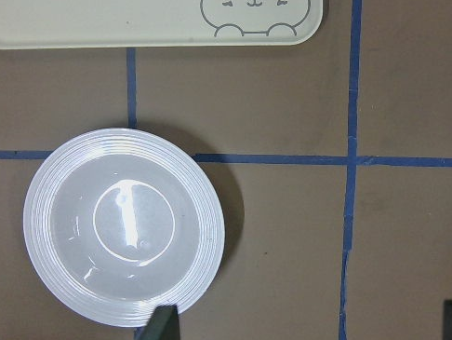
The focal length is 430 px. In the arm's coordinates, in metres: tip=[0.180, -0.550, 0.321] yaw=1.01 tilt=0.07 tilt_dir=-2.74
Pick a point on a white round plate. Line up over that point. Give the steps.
White round plate: at (124, 224)
Spot straight below the gripper: (304, 185)
Offset right in the image ≈ -0.208 m
Offset up in the image ≈ -0.041 m
Image right, in the arm's axes = (cos(yaw), sin(yaw)) = (cos(1.01), sin(1.01)) = (0.532, 0.847)
Image up, in the arm's axes = (-sin(yaw), cos(yaw)) = (-0.847, 0.532)
Move = offset right × image right + offset up × image up = -0.208 × (0.532, 0.847) + (-0.041) × (-0.847, 0.532) = (-0.076, -0.198) m
Goal = tip + move = (0.180, -0.550) + (-0.076, -0.198) = (0.104, -0.748) m
Distance to move = √((-0.076)² + (-0.198)²) = 0.212 m
Lined up before the move (within 0.02 m)? 0.212 ≥ 0.02, so no
